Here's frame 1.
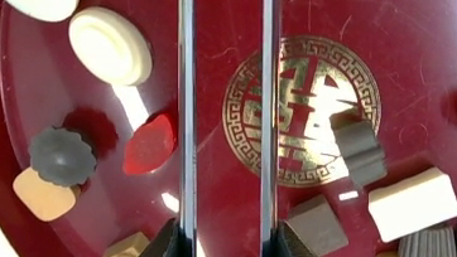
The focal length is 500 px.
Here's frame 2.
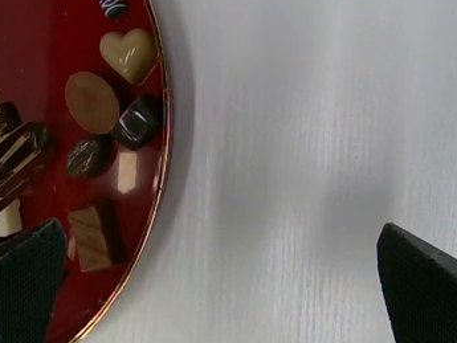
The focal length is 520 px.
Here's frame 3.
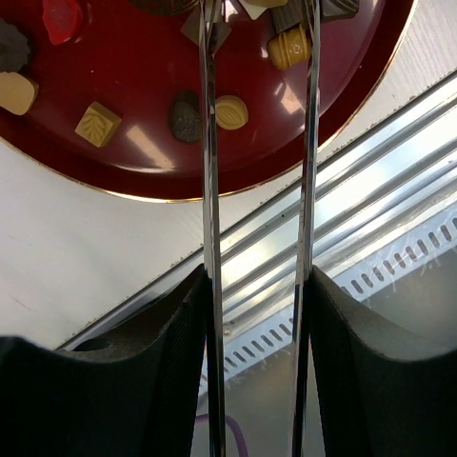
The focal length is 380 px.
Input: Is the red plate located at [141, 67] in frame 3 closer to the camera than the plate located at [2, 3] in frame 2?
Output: Yes
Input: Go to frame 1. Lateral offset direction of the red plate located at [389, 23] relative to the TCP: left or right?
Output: Right
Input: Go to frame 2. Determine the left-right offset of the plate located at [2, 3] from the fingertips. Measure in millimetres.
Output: Left: 127mm
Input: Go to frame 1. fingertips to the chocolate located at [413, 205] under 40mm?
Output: No
